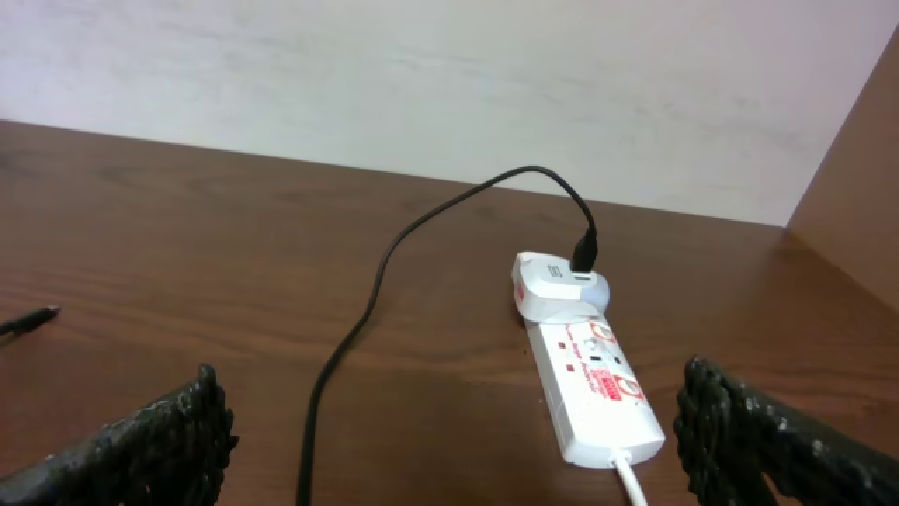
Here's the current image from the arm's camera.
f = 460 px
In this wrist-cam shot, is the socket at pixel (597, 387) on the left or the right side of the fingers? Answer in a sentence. Relative to my fingers, the socket at pixel (597, 387) is on my right.
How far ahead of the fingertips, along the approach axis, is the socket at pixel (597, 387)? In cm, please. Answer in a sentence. The approach depth from the fingertips to the socket at pixel (597, 387) is about 16.5cm.
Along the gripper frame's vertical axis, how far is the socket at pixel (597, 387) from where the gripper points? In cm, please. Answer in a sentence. The gripper's vertical error to the socket at pixel (597, 387), expressed in its own frame, is 13.5cm down.
